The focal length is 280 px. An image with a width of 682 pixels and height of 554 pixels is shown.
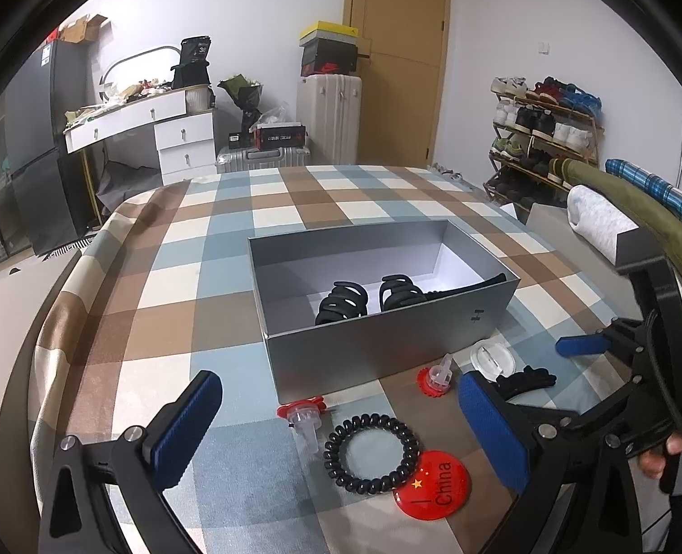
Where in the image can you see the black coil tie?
(371, 454)

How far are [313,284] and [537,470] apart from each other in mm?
207

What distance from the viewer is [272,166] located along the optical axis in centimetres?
126.5

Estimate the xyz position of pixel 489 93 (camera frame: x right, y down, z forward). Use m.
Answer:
(1.068, -1.348, 1.474)

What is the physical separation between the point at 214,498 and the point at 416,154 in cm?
255.0

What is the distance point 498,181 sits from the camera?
1468mm

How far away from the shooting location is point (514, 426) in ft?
0.207

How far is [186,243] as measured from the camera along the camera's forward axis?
30.7 cm

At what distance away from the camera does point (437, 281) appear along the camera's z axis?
26.7 centimetres

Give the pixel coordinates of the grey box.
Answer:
(384,348)

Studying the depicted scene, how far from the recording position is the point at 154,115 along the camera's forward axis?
40.96 inches

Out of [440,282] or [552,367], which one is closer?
[552,367]

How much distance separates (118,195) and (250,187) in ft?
4.764

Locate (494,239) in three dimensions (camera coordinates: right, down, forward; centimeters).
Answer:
(23.6, -6.2, 38.1)

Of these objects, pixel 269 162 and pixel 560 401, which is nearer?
pixel 560 401

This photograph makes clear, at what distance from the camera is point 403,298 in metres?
0.175

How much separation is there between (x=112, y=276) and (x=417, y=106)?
239.8 centimetres

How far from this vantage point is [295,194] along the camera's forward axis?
448mm

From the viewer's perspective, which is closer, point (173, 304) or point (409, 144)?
point (173, 304)
